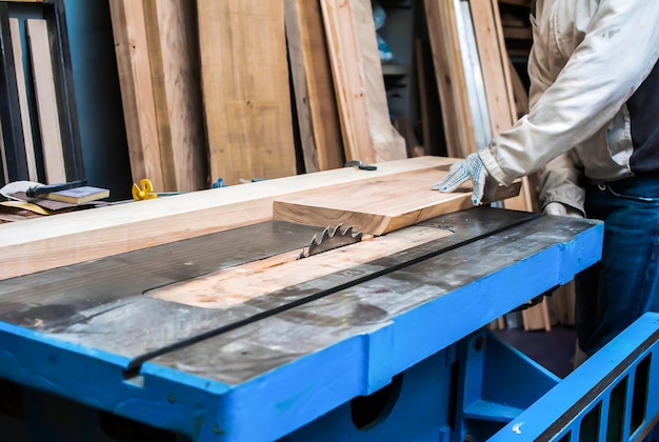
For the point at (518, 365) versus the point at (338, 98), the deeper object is the point at (338, 98).
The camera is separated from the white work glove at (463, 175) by 281 cm.
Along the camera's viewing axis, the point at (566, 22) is 288 cm out.
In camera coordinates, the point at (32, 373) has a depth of 191 cm.
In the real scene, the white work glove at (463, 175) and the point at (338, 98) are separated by 109 cm, point to point.
